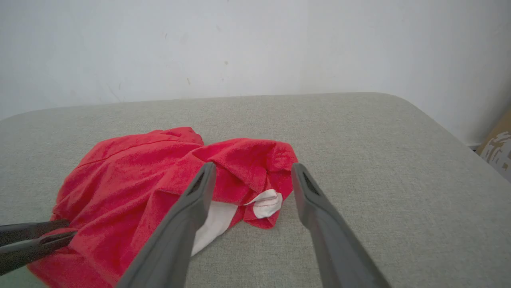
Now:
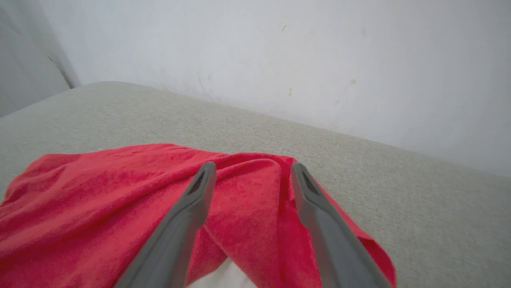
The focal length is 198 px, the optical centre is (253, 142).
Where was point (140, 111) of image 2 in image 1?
[64, 119]
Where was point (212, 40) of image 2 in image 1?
[112, 54]
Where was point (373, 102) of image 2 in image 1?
[244, 72]
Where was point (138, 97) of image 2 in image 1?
[57, 112]
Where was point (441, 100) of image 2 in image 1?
[280, 60]
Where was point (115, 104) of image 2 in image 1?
[39, 121]
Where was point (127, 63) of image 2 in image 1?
[33, 95]
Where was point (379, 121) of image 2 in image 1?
[254, 84]
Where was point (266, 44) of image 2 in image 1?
[157, 48]
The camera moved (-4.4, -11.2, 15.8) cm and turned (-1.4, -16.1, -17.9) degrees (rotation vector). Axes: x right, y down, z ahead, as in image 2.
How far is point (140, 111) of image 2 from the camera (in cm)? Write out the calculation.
Match in image 1: (64, 119)
Lens distortion: too large to triangulate
Depth ≈ 35.2 cm
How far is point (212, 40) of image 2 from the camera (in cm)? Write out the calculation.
Match in image 1: (112, 54)
Lens distortion: small
Without the rotation = (112, 54) rotated by (1.4, 16.1, 17.9) degrees = (211, 32)
Parallax in y = 32 − 40 = -8 px, too small to triangulate
Depth ≈ 47.5 cm
